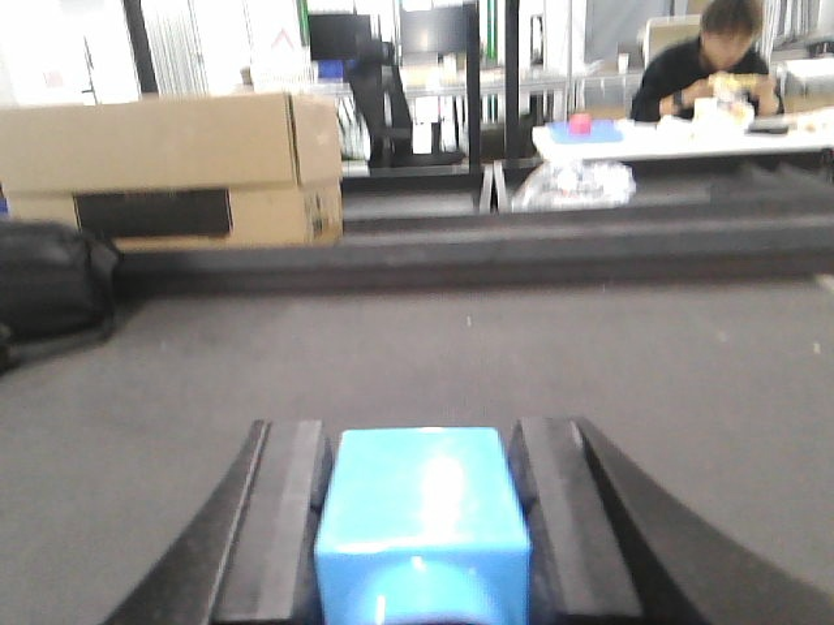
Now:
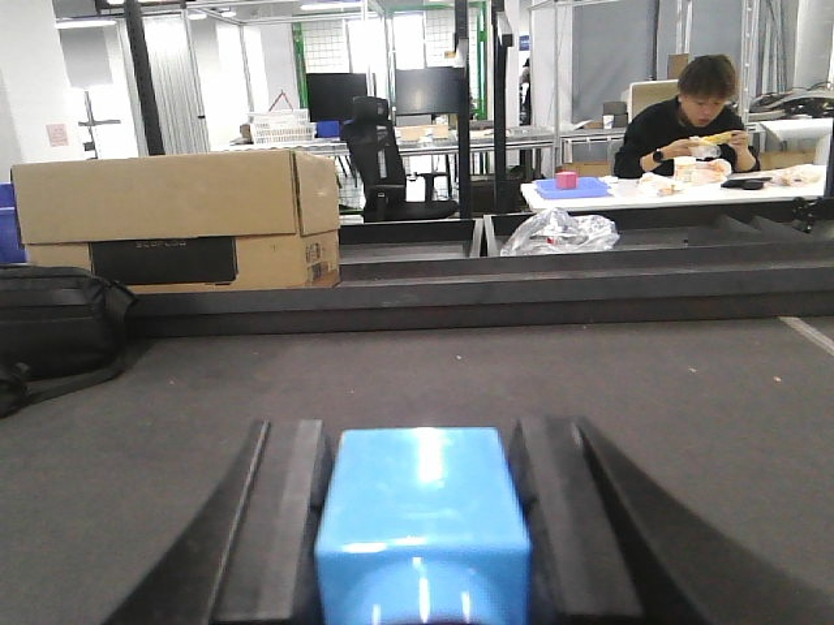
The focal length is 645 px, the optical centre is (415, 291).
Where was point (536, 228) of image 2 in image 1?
[549, 180]
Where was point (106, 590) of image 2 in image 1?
[87, 584]
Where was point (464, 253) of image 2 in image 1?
[473, 203]
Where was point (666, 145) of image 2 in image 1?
[686, 87]
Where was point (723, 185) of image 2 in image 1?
[746, 130]
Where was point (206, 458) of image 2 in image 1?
[198, 433]
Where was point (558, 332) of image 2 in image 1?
[575, 293]
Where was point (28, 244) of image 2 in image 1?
[9, 195]
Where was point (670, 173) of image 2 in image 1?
[690, 117]
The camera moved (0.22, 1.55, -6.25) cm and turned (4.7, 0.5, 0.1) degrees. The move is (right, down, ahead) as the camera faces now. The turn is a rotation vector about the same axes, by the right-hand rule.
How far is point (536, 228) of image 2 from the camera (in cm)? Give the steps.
Same point in image 1: (549, 180)
Lens distortion: small
With the camera's turn undone = (549, 180) rotated by (-4.7, -0.5, -0.1) degrees = (542, 234)
Shift in x = 542 - 536 = 6 px, too small to triangulate
Depth ≈ 166.2 cm
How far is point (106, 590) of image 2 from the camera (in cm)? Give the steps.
Same point in image 1: (87, 584)
Lens distortion: small
With the camera's turn undone = (87, 584) rotated by (-4.7, -0.5, -0.1) degrees = (66, 653)
Shift in y = 653 - 590 = 63 px
Pixels from centre = 653 - 291 = 362 px
Depth = (focal length × move down - pixels from centre × move ahead) / shift = (645 × 1.55 - 362 × (-6.25)) / 63 = (999.75 - (-2262.5)) / 63 = 3262.25 / 63 = 51.8 cm
